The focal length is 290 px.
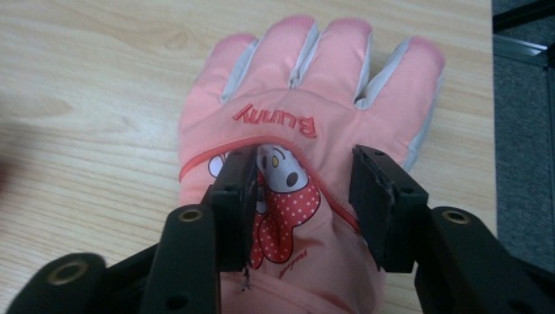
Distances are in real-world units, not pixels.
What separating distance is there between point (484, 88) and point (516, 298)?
0.16 meters

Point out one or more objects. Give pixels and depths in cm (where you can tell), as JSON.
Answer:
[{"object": "wooden bench", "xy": [79, 98], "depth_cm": 15.3}, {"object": "pink glove", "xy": [308, 118]}]

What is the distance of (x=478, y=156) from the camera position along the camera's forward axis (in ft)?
0.49

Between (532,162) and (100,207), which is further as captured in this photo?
(532,162)

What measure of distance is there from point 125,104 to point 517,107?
113.1 centimetres

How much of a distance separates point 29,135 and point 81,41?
0.06 metres

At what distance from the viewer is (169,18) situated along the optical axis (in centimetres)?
17.6

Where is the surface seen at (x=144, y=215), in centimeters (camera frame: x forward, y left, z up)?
(13.2, 6.2, -2.7)

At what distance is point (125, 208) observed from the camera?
0.13 meters

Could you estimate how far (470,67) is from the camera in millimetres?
171

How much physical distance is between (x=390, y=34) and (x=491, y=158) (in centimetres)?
9.3

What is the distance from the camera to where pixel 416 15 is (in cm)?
18.5

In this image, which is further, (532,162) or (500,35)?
(500,35)

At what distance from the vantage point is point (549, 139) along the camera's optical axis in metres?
0.86

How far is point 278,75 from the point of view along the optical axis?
0.13 metres

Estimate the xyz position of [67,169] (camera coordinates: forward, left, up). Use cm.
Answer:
(13.9, 10.3, -0.6)

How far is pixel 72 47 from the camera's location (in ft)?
0.54

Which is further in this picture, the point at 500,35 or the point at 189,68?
the point at 500,35
